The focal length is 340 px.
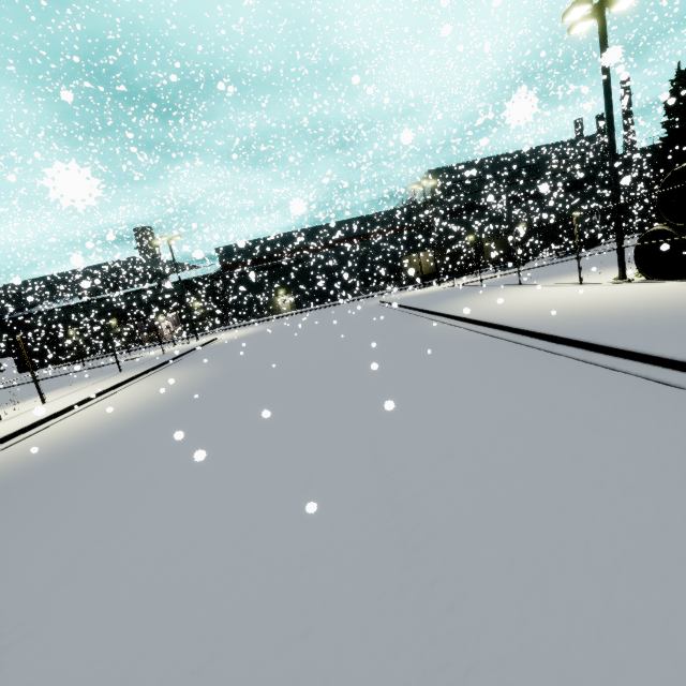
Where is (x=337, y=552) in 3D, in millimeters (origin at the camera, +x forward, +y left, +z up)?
(3275, 56, -2001)

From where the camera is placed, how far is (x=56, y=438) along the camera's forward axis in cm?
974

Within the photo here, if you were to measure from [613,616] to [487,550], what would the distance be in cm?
87

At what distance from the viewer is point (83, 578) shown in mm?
3705

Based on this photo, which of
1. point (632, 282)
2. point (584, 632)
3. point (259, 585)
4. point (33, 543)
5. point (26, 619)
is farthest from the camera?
point (632, 282)

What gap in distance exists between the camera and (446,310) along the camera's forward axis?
15641mm

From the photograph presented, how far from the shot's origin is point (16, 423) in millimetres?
11820

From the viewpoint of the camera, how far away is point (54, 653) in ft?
9.43

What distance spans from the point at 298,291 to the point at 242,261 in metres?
8.84

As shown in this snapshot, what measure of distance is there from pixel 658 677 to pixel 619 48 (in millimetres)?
4246

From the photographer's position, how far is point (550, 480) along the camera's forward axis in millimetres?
3596

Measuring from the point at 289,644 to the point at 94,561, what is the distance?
2.88m

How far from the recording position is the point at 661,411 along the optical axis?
441cm

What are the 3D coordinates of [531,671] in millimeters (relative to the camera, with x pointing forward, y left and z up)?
(2041, -1119, -1955)

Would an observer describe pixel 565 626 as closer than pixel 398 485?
Yes

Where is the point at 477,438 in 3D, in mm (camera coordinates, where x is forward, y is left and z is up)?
(4723, -1852, -1321)

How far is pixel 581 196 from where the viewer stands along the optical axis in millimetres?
50156

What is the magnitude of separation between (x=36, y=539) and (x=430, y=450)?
5.54m

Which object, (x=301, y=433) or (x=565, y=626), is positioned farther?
(x=301, y=433)

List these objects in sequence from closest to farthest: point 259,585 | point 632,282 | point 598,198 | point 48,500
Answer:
point 259,585, point 48,500, point 632,282, point 598,198

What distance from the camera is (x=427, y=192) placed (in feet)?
167

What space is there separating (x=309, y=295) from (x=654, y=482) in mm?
48276

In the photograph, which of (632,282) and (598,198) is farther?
(598,198)
